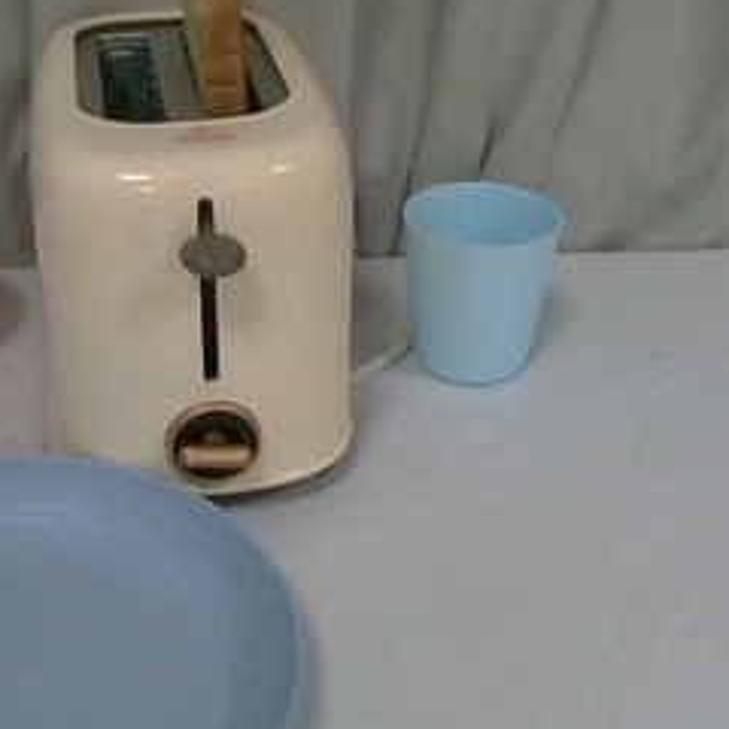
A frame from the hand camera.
Query: Is the toaster on the right-hand or left-hand side of the blue plate located at x=77, y=642 in this picture? Answer in JSON.
Result: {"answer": "right"}
Query: Does the toaster measure narrower than 24 cm? Answer in JSON.
Result: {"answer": true}
Query: Judging by the image, which way, down or up, should the blue plate located at x=77, y=642 go to reach the toaster? Answer in JSON.
Result: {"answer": "up"}
